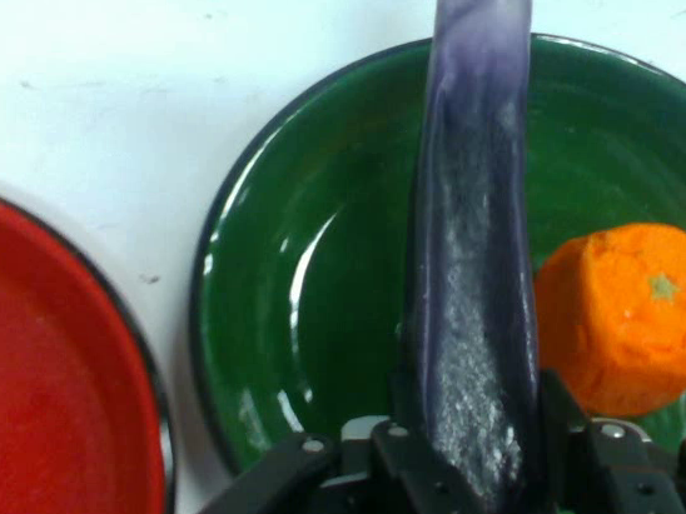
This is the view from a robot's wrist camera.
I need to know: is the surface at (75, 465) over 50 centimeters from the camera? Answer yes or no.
no
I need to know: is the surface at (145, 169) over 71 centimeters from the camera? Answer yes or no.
no
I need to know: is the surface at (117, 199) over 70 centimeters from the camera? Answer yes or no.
no
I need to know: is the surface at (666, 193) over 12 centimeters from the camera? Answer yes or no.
yes
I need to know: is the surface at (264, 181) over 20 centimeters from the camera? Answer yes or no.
yes
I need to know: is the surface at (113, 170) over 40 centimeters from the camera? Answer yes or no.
no
